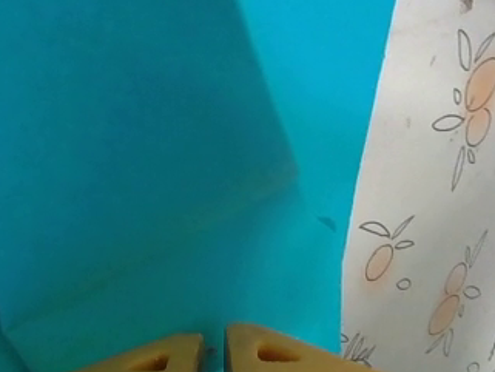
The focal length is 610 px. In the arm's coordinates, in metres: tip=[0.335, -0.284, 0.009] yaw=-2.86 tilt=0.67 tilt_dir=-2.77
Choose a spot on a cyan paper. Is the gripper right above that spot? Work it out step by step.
Cyan paper: pixel (68, 37)
Going straight down, the gripper lands at: (197, 343)
Error right in the picture ≈ -0.018 m
Error up in the picture ≈ 0.053 m
Picture right, in the arm's axes = (cos(yaw), sin(yaw)) = (cos(-2.86), sin(-2.86)) = (-0.961, -0.278)
Picture up, in the arm's axes = (-sin(yaw), cos(yaw)) = (0.278, -0.961)
Move = error right * picture right + error up * picture up = -0.018 * (-0.961, -0.278) + 0.053 * (0.278, -0.961) = (0.032, -0.046) m
Target = tip + move = (0.335, -0.284) + (0.032, -0.046) = (0.367, -0.330) m
Length of the move = sqrt(0.032^2 + (-0.046)^2) = 0.056 m
Lined up (within 0.02 m)? 0.056 >= 0.02, so no
